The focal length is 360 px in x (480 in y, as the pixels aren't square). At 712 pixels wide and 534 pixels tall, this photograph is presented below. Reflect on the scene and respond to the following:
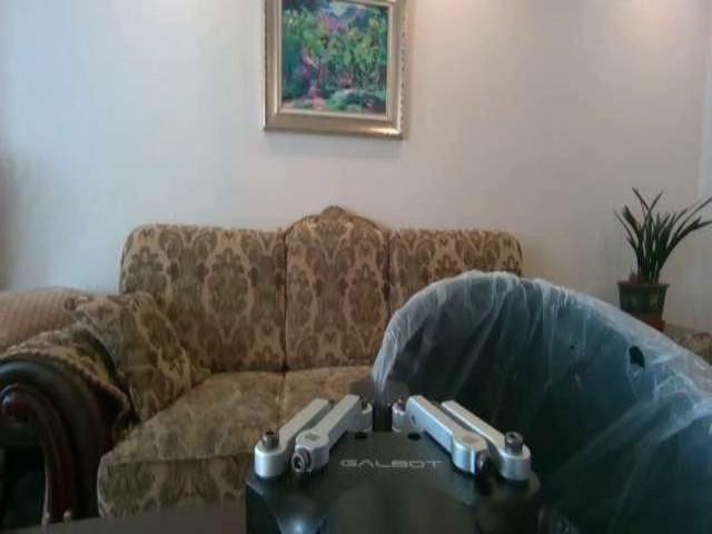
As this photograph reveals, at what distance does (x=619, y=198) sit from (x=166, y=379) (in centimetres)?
283.0

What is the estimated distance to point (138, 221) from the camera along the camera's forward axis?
193.4 centimetres

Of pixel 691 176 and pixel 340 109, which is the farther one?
pixel 691 176

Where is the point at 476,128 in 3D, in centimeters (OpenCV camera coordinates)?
(72.7, -66.0, 227.5)

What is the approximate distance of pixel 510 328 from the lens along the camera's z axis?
0.326 m

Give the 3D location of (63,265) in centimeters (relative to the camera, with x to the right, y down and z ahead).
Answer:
(-157.0, -1.1, 189.8)

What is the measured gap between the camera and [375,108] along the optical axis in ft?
7.026

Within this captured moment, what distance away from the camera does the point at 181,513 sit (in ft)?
2.401

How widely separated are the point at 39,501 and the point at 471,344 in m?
1.461

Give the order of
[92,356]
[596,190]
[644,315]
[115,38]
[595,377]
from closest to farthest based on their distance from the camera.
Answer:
[595,377], [92,356], [115,38], [644,315], [596,190]

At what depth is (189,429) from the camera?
117.4cm

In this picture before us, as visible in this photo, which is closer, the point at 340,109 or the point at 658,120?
the point at 340,109

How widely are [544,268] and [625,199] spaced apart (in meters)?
0.743

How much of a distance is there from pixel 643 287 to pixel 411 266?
152.8 centimetres

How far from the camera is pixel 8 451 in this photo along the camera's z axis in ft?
3.602

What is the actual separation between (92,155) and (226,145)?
679 millimetres

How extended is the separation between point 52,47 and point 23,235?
2.420 feet

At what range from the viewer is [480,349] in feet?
1.053

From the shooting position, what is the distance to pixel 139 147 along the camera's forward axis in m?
1.937

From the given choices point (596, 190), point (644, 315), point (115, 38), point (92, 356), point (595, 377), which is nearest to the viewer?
point (595, 377)

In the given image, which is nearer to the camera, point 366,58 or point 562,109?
point 366,58

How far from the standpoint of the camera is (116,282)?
193.9cm

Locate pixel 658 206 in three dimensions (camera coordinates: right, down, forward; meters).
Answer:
(2.104, -0.328, 2.546)
